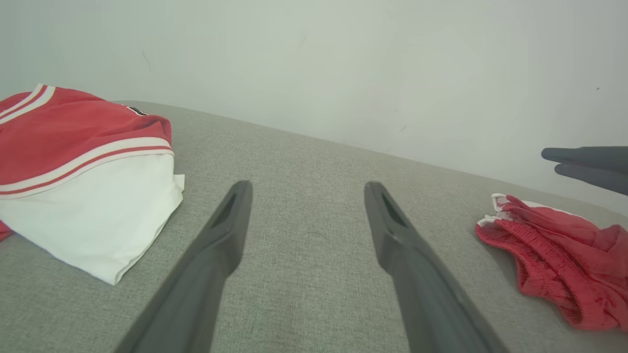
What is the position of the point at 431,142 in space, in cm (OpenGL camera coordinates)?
(28.3, 8.3, -68.9)

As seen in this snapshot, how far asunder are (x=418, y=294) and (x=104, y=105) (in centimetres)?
35.0

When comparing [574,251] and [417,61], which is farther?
[417,61]

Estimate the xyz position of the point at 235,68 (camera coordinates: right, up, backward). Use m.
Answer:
(-0.171, 0.238, -0.605)

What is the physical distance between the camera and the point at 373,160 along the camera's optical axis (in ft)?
1.441

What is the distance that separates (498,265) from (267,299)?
242mm

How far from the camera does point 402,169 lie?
43.7 cm

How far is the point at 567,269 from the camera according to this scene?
0.251m

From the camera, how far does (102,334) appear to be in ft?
0.524

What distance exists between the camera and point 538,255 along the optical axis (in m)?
0.268

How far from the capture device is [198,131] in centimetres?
39.6

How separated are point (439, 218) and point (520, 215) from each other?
0.079 m

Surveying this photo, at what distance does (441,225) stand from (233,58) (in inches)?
20.61

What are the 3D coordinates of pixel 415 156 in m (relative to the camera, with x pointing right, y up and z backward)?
(0.252, 0.049, -0.706)

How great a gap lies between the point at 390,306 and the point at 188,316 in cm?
19.9

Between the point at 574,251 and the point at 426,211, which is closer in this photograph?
the point at 574,251

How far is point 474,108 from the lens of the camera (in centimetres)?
64.7

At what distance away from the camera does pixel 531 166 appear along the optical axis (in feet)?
2.356

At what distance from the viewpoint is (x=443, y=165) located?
0.718 meters

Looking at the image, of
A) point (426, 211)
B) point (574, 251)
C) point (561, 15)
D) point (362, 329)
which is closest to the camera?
point (362, 329)

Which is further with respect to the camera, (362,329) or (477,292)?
(477,292)

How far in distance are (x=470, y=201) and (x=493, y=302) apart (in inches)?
7.01

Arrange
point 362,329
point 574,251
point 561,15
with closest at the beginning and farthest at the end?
point 362,329
point 574,251
point 561,15
